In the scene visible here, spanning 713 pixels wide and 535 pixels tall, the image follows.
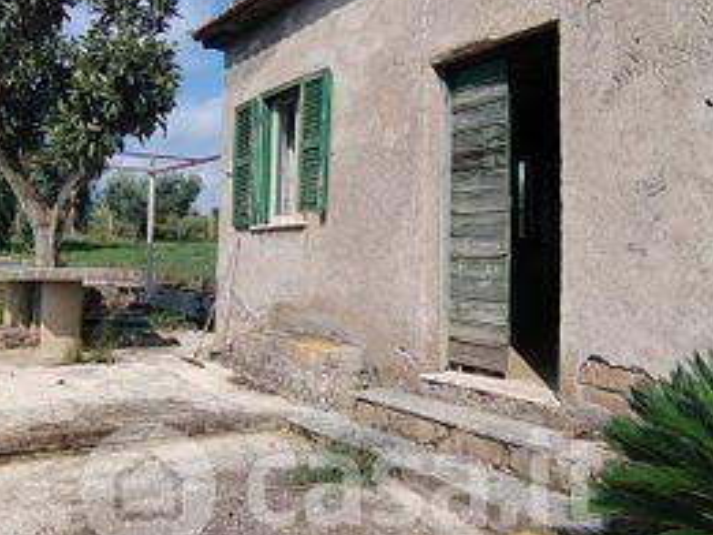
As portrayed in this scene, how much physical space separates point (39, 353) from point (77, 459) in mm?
3741

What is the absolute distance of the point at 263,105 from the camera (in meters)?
7.46

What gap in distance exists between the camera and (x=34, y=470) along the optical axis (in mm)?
4254

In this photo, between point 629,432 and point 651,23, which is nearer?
point 629,432

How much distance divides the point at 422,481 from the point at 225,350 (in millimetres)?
4112

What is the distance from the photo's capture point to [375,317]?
19.1ft

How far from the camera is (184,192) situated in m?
40.9

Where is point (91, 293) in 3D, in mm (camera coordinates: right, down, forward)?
(-3789, 357, 11516)

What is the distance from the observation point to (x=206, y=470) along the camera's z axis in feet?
14.0

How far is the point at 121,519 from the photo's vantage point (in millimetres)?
3518

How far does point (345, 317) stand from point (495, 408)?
183 cm

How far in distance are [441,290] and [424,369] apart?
1.73 ft

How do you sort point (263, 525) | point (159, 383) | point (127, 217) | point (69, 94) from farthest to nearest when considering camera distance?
point (127, 217) → point (69, 94) → point (159, 383) → point (263, 525)

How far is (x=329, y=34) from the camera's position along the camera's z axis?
6.49 metres

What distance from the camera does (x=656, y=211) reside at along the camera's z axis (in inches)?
151

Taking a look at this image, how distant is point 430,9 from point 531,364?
101 inches

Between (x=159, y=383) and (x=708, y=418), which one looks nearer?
(x=708, y=418)

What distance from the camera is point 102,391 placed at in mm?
6133

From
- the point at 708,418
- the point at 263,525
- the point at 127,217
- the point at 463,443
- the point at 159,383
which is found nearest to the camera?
the point at 708,418

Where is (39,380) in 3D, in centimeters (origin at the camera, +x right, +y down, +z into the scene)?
(-257, 91, 657)

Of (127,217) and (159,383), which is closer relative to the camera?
(159,383)

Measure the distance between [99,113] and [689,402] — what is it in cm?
832

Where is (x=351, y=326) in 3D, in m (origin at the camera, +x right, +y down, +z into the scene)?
(-0.05, 0.43, 6.12)
